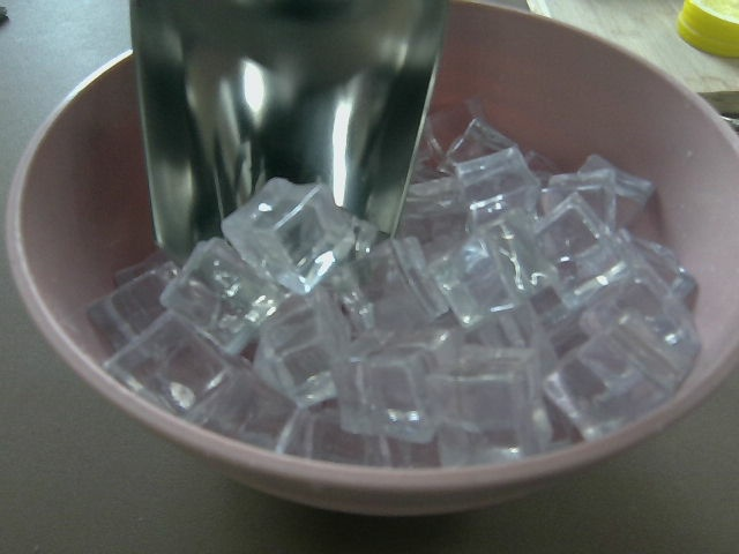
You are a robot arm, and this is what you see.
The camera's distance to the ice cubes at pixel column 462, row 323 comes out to 0.151 m.
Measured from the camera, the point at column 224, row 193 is 0.183 m away.
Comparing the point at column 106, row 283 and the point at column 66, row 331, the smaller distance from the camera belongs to the point at column 66, row 331.
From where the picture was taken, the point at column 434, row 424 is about 0.131 m away.
